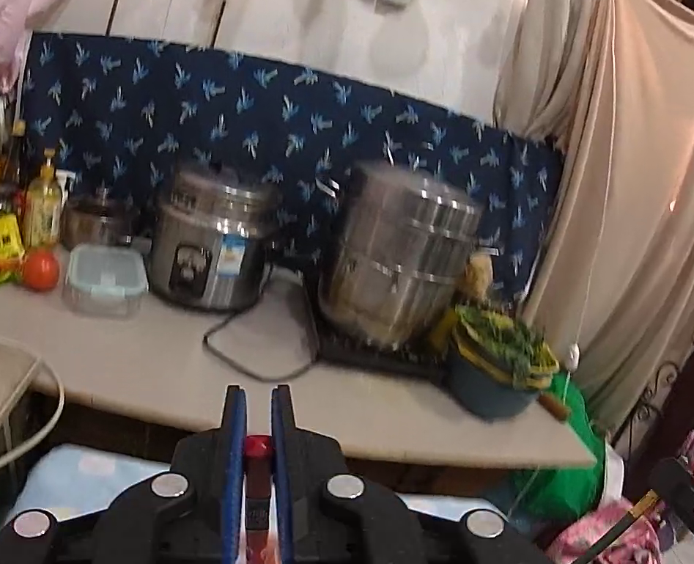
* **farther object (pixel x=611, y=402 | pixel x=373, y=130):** Pixel x=611, y=402.
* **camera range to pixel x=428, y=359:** 91cm.
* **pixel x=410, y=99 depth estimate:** 105cm.
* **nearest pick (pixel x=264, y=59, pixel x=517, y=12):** Pixel x=264, y=59.
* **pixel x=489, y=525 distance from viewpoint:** 7cm.
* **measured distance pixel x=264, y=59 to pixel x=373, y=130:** 31cm.
